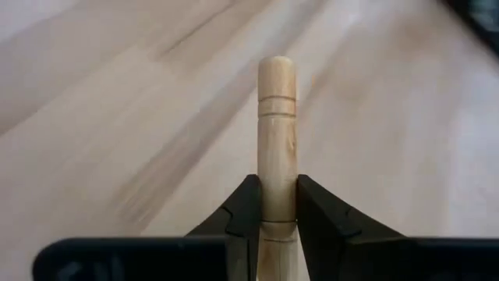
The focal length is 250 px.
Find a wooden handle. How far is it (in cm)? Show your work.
Pixel: (277, 174)
Edges: (257, 168), (296, 168)
Apparent size = 296 - 257 = 39 px
Real size: about 1.6 cm
Distance from the camera = focal length * real size / apparent size = 250 * 1.6 / 39 = 10.3 cm
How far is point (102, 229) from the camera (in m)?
0.140
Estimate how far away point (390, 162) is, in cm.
25.2
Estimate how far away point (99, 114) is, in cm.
15.9
